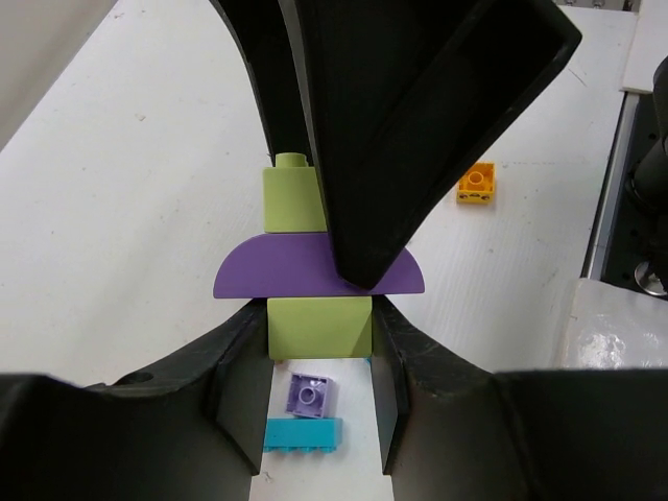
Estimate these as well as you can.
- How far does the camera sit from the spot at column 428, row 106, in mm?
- 99mm
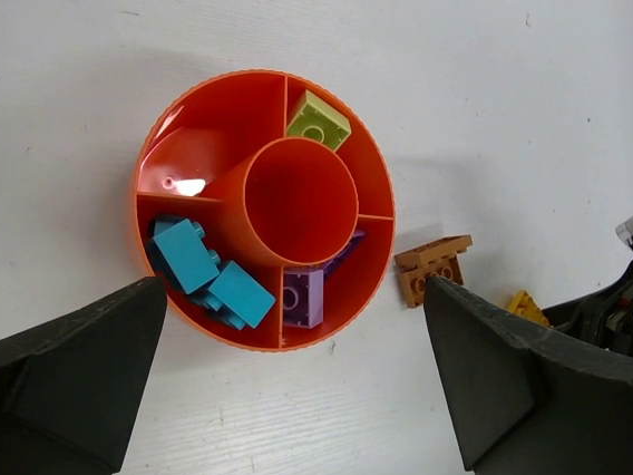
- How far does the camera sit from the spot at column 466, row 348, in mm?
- 111mm
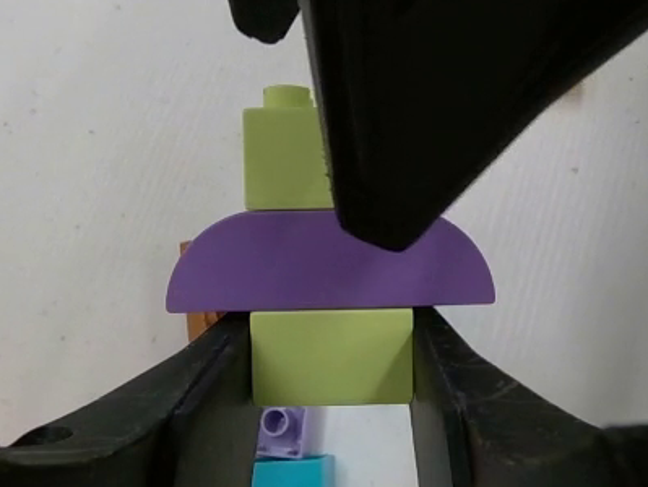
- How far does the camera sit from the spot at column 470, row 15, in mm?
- 68mm
